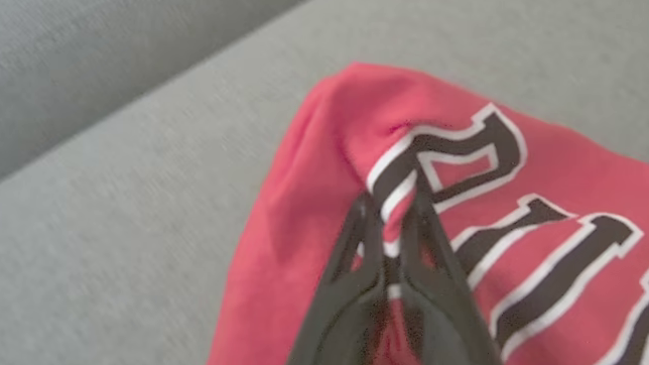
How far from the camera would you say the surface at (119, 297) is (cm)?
Depth: 19.5 centimeters.

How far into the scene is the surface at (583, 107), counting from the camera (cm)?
Roughly 20.0 centimeters from the viewpoint.

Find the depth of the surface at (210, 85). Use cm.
Around 26.3 centimeters.

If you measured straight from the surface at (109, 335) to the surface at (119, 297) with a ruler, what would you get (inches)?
Roughly 0.6 inches in a straight line.

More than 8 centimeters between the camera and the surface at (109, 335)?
Yes

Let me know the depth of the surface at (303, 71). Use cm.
25.1 centimeters.

